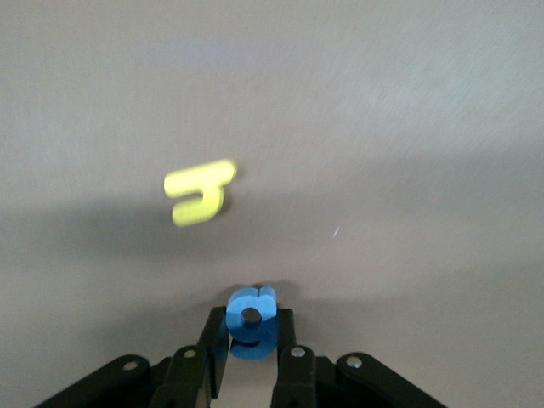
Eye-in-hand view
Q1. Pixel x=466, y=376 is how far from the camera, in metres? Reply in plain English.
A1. Measured from the camera, pixel x=466, y=376 is 0.169 m away.

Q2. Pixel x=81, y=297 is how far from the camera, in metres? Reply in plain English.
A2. Measured from the camera, pixel x=81, y=297 is 0.172 m away.

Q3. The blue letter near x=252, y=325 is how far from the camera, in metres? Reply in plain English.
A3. Measured from the camera, the blue letter near x=252, y=325 is 0.153 m away.

